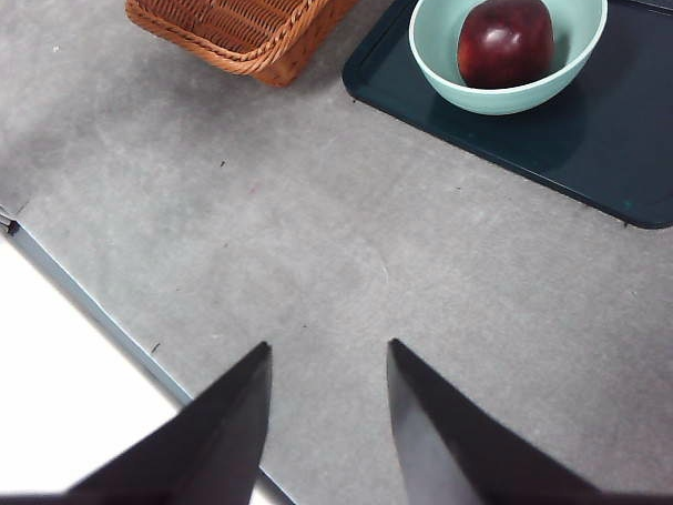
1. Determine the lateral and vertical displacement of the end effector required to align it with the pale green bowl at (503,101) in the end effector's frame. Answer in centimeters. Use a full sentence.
To line the gripper up with the pale green bowl at (503,101) in its own frame, it should move 10.8 cm to the right and 3.8 cm up.
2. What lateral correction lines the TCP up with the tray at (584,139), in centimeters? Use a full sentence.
The side offset from the fingertips to the tray at (584,139) works out to 17.0 cm to the right.
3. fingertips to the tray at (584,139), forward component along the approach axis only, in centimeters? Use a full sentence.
In the gripper's forward direction, the gap from the tips to the tray at (584,139) measures 22.8 cm.
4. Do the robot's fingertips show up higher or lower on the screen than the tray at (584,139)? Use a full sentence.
In the camera image, the robot's fingertips appear lower than the tray at (584,139).
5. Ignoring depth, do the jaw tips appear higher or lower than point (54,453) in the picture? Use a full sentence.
In the picture, the jaw tips appear higher than point (54,453).
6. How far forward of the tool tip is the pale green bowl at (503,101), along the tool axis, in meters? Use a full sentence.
The forward offset of the pale green bowl at (503,101) from the gripper's fingertips along the gripper's axis is 0.212 m.
